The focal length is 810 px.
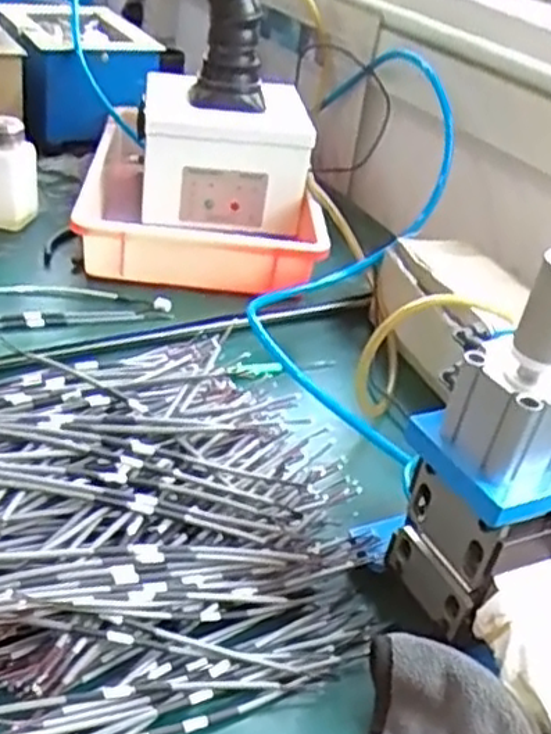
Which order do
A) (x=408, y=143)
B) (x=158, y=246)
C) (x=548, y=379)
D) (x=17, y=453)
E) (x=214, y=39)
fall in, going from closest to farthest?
(x=548, y=379) < (x=17, y=453) < (x=158, y=246) < (x=214, y=39) < (x=408, y=143)

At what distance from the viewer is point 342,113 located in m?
1.031

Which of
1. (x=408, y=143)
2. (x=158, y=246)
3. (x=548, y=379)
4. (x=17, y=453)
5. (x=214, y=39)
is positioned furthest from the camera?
(x=408, y=143)

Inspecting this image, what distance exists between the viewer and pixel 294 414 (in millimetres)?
609

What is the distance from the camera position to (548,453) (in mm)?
438

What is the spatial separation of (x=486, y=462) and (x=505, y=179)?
1.706ft

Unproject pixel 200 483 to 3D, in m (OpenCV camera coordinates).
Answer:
(-0.049, 0.075, 0.519)

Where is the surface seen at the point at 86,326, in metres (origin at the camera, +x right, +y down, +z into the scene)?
(-0.170, -0.036, 0.726)

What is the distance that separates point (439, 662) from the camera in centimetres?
43.8

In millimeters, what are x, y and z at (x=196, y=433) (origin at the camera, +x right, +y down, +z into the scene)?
(-53, 45, 537)

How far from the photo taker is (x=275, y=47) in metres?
1.150

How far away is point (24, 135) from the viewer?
83.1cm

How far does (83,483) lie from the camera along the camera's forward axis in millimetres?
493

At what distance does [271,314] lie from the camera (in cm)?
80.2

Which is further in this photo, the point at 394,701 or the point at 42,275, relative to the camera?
the point at 42,275

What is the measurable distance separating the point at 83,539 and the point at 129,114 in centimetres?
69.6

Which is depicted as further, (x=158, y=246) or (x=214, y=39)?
(x=214, y=39)

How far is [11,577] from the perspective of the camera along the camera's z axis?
1.451 feet

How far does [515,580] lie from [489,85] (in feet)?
1.921

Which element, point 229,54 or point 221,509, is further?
point 229,54

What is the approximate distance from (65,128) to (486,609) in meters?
0.835

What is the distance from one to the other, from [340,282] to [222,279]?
12.1cm

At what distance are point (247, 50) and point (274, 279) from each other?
255 millimetres
